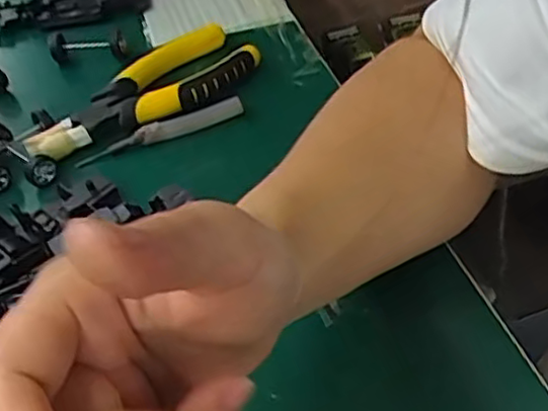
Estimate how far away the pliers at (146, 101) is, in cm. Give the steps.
Edge pixels: (47, 158), (243, 45)
Actual size parallel to the image plane ~ 15.0 cm
Apparent size = sqrt((243 - 47)**2 + (158 - 45)**2) = 226 px
Focal length ~ 690 px
Depth = focal length * actual size / apparent size = 690 * 15.0 / 226 = 45.8 cm
